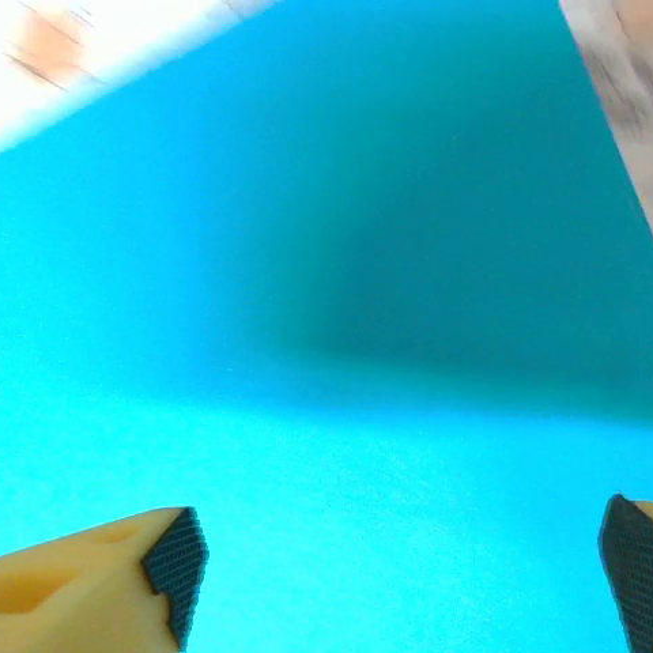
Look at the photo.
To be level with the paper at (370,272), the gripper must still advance 5.3 cm.
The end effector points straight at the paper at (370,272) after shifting 0.8 cm to the left and 2.9 cm up.
